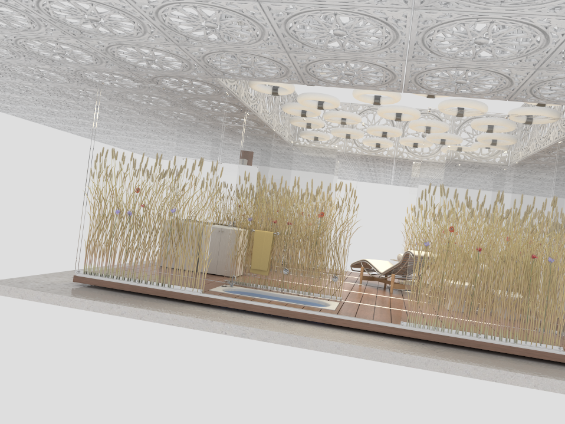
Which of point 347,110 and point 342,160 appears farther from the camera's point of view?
point 347,110

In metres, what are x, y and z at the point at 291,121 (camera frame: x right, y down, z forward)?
(0.14, -1.35, 7.78)

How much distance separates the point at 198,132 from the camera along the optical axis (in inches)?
265

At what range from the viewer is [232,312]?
6570mm

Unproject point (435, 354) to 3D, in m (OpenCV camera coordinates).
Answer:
(1.66, 1.55, 5.66)

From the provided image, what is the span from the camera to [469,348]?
619 cm

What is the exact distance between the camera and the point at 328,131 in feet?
25.2

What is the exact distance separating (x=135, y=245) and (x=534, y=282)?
16.0 ft

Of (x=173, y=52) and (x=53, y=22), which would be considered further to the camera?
(x=173, y=52)

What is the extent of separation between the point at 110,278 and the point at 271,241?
2291mm

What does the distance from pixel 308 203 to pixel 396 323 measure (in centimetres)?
227

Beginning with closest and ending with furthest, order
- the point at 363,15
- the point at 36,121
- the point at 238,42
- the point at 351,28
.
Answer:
the point at 363,15, the point at 351,28, the point at 238,42, the point at 36,121

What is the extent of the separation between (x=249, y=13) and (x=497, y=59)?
7.53 ft

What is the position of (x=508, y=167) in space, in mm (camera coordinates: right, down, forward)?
(2591, -508, 5991)

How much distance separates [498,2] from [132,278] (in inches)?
207

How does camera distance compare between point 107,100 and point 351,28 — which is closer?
point 351,28

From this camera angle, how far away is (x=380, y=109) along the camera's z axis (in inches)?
338

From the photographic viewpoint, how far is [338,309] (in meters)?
6.80

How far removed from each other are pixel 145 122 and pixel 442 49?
3900 mm

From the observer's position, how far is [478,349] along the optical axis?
6183 mm

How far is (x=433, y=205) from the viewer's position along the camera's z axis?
6138 millimetres

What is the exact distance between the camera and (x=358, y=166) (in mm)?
7569

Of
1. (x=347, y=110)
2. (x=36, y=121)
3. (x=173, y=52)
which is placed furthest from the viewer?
(x=36, y=121)
